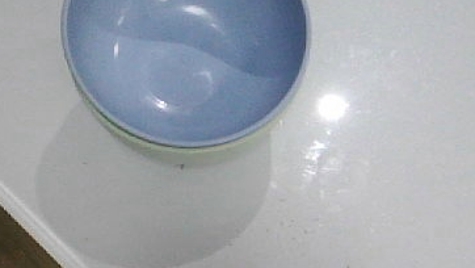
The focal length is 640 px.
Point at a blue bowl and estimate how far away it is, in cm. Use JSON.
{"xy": [184, 25], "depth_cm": 41.2}
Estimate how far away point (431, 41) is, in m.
0.439
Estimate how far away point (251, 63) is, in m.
0.400
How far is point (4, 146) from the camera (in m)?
0.405
